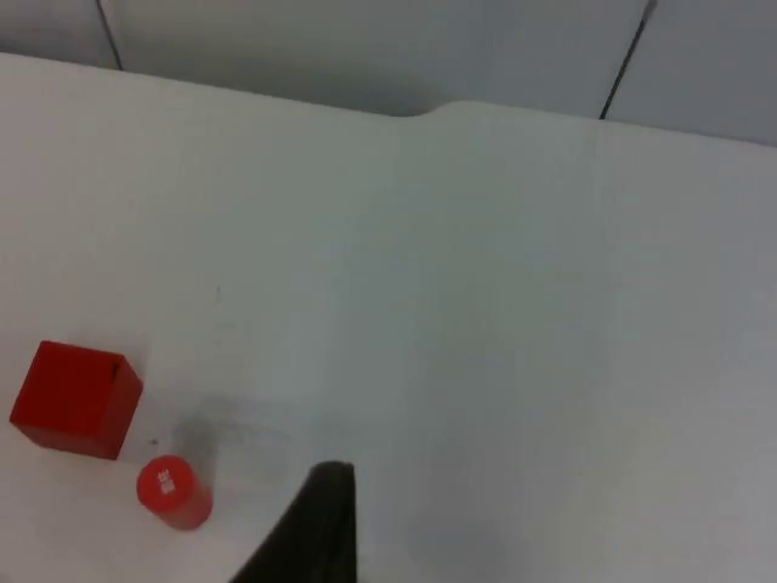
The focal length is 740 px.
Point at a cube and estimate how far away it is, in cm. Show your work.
Location: (75, 401)
Edge pixels: (24, 381), (133, 417)
Span in pixels = sqrt((133 - 24)^2 + (417 - 381)^2) = 115 px
Physical span ≈ 6.4 cm
Depth = focal length * physical span / span in pixels = 740 * 6.4 / 115 = 41.2 cm
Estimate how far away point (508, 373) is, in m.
0.48
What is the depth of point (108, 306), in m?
0.49
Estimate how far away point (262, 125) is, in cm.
56.7
